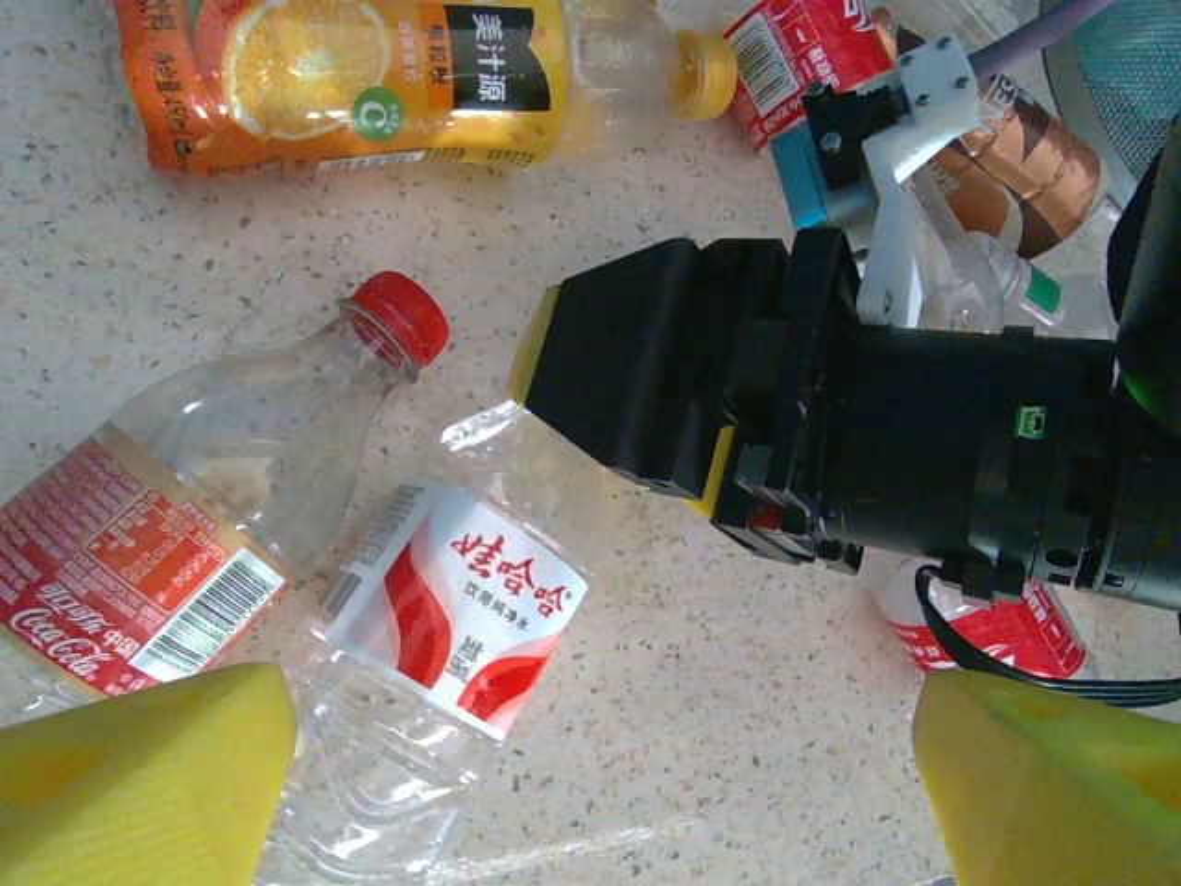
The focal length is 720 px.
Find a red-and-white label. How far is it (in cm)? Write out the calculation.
Location: (453, 600)
Edges: (364, 547), (546, 656)
Size in the image = sqrt((546 - 364)**2 + (656 - 547)**2) = 212 px
Real size ~ 5.8 cm
Depth = focal length * real size / size in the image = 720 * 5.8 / 212 = 19.7 cm
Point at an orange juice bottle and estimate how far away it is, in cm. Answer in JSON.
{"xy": [244, 83], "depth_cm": 18.7}
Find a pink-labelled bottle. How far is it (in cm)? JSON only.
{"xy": [157, 539], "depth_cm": 15.9}
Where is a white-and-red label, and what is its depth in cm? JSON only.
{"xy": [130, 582], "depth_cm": 15.6}
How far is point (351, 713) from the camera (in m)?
0.226
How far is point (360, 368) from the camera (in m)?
0.241
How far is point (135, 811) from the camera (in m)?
0.065
